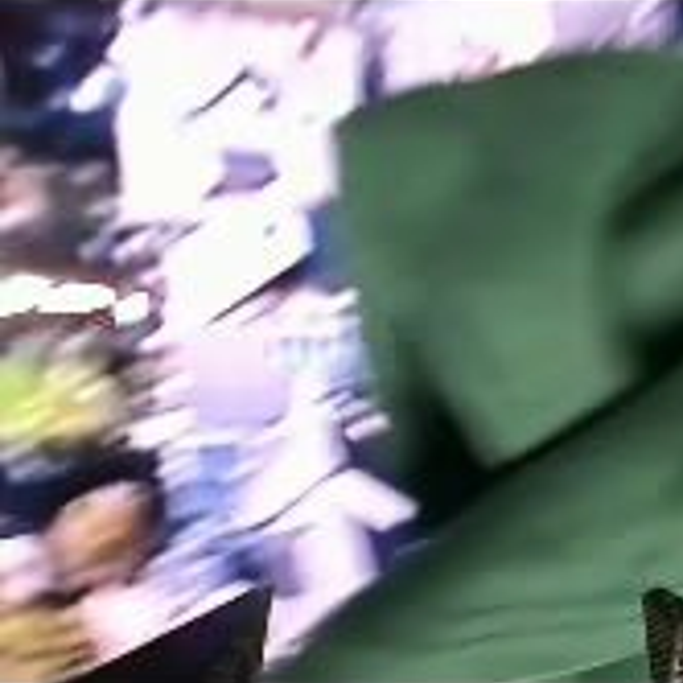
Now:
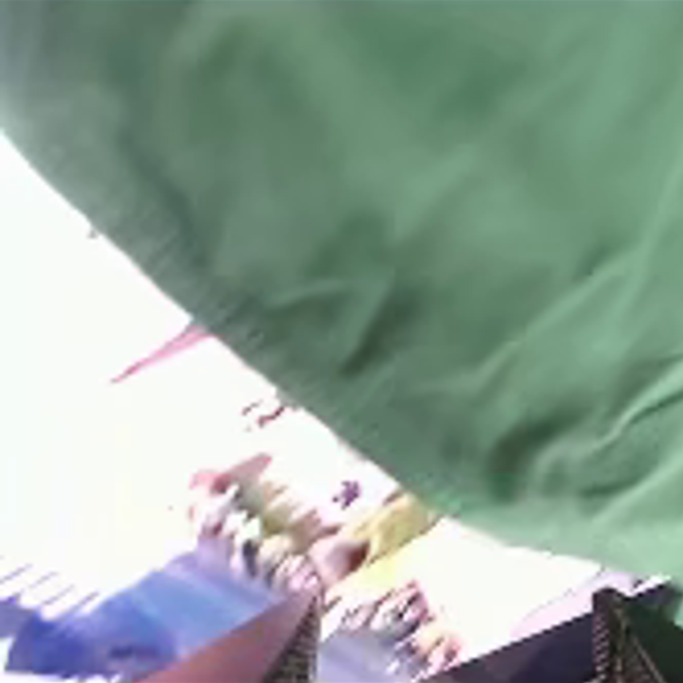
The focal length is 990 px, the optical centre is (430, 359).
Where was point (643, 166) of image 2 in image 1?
out of view
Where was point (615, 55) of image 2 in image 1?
out of view
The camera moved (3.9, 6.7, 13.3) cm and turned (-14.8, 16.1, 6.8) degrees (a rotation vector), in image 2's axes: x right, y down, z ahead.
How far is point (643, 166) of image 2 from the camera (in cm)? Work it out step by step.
Same point in image 1: out of view, so can't triangulate
Depth by eye ≈ 23.6 cm
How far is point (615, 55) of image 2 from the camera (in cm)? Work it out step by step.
Same point in image 1: out of view, so can't triangulate
Depth by eye ≈ 21.8 cm
